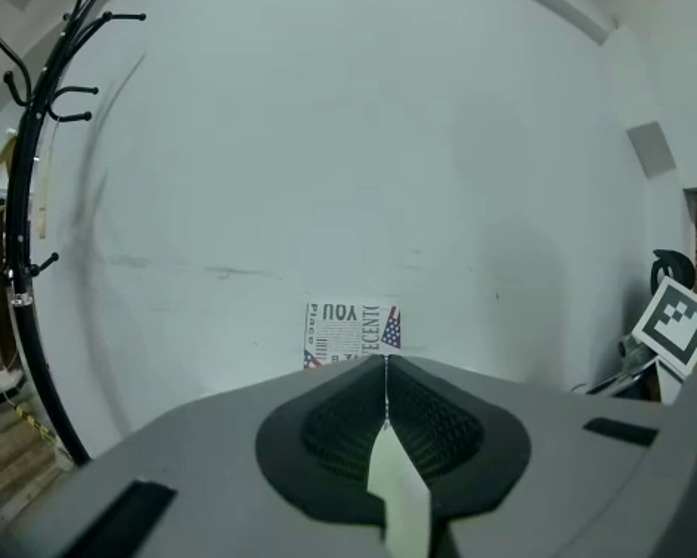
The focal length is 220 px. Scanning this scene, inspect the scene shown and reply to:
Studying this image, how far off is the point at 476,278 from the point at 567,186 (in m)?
0.39

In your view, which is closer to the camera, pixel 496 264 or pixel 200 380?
pixel 496 264

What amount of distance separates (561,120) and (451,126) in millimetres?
397

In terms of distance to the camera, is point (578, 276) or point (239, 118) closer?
point (239, 118)

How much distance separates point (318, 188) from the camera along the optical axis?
40.1cm

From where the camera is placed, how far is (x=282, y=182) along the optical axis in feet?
1.31

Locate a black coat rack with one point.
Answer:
(27,155)

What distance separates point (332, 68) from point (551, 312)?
0.80 m

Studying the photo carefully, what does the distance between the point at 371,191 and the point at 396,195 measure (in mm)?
50

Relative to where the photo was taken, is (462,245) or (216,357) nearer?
(462,245)

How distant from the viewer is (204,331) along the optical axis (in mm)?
452

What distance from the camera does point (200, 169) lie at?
393mm

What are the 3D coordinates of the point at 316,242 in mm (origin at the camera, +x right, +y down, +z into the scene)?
(-61, -67, 419)

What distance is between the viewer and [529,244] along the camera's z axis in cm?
42.1

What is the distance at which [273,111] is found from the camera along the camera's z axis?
371mm

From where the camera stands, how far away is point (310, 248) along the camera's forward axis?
42.1cm

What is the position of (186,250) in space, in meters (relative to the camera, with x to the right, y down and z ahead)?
(-0.338, -0.049, 0.423)

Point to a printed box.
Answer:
(349, 331)

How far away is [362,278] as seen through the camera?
43.1 centimetres
